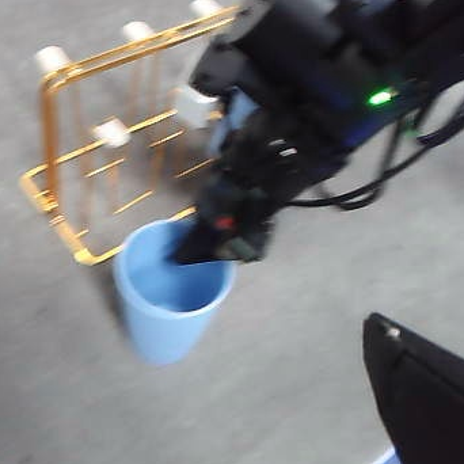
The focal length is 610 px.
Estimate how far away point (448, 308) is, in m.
0.57
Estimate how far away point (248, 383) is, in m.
0.50
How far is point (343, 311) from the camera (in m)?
0.56
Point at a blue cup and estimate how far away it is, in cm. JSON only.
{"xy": [156, 286], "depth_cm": 50.5}
